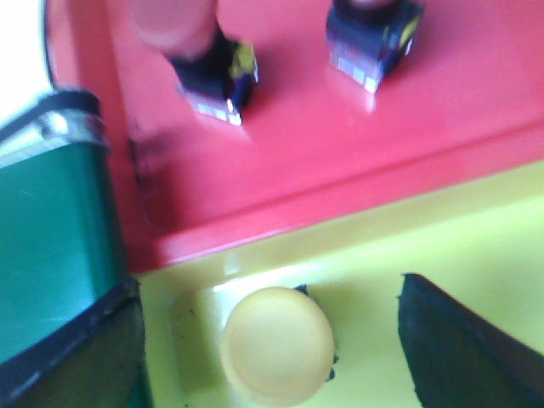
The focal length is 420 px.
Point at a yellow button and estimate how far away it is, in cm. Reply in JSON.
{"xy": [276, 339], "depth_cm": 14.0}
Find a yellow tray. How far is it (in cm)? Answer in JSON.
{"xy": [471, 235], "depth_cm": 20.9}
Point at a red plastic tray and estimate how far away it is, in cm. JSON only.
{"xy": [205, 186], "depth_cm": 23.6}
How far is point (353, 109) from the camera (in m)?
0.232
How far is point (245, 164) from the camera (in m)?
0.236
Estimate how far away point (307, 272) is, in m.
0.219
